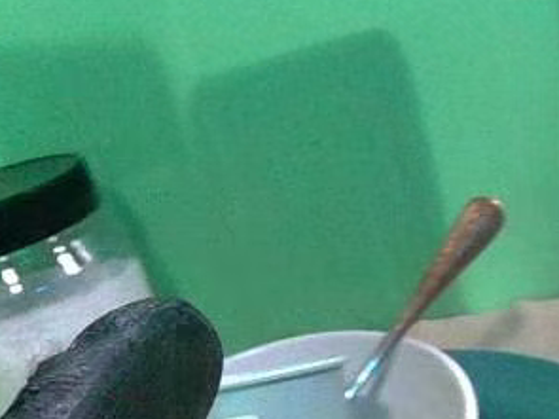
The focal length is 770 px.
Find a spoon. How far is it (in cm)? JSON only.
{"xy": [484, 217], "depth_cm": 31.2}
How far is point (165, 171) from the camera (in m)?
0.425
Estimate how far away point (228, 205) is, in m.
0.431
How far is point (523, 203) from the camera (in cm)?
42.1
